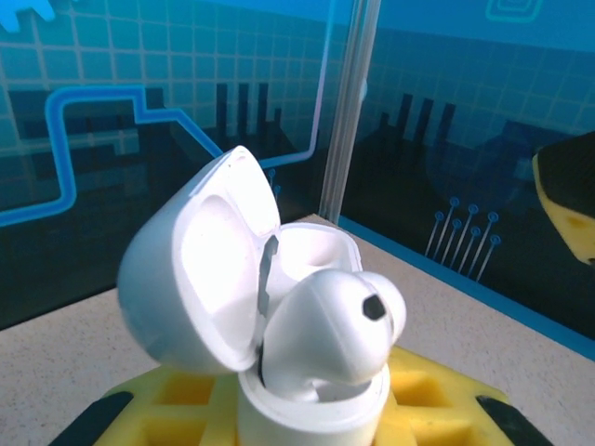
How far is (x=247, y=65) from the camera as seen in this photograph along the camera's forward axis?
0.581m

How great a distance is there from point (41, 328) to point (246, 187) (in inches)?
20.88

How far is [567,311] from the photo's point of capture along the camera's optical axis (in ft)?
1.981

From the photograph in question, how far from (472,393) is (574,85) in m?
0.636

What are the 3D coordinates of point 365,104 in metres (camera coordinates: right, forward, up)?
(0.145, 0.765, 0.250)

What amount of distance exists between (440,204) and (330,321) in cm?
72.8

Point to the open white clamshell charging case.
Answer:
(185, 280)

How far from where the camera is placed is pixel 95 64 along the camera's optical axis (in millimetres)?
427

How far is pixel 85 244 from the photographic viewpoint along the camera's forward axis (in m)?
0.503

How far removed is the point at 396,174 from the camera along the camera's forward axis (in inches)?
29.97

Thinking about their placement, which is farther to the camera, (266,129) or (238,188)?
(266,129)

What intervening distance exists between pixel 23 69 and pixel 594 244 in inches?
19.59

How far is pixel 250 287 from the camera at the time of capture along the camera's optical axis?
6.3cm

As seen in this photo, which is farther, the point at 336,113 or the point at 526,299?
the point at 336,113

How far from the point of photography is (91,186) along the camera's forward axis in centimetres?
47.8

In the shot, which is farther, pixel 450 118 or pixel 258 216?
pixel 450 118

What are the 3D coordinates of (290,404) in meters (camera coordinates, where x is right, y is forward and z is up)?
(-0.001, 0.050, -0.025)

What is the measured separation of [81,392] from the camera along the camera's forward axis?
0.399 meters
